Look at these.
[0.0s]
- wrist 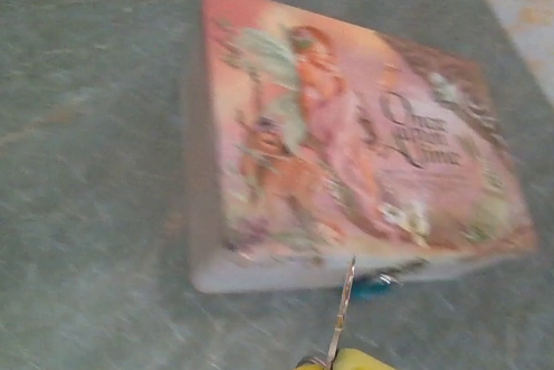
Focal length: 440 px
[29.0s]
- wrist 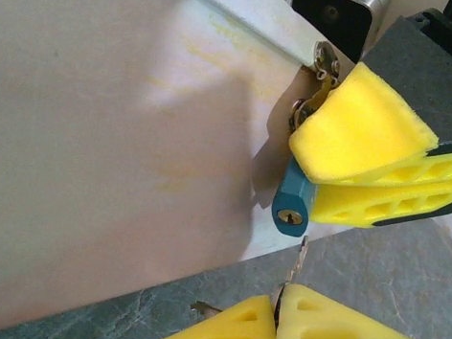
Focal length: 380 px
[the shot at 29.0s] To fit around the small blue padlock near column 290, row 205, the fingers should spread 1.1 cm.
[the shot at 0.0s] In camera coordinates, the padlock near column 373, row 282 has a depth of 29.7 cm.
